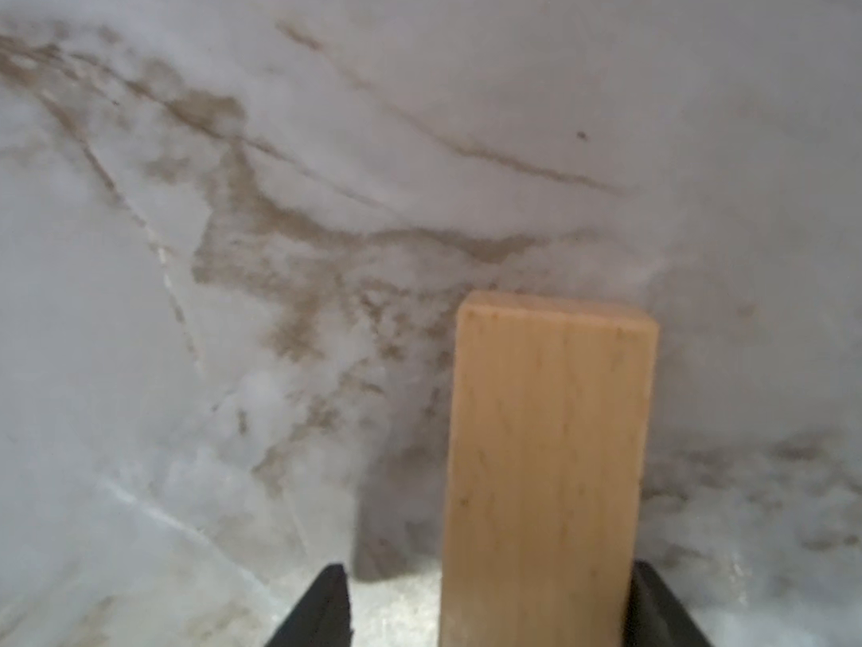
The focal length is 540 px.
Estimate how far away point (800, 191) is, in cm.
8.6
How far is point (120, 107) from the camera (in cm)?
9.3
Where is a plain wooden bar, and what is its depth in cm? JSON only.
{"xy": [555, 361], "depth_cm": 8.0}
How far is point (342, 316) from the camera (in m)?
0.095
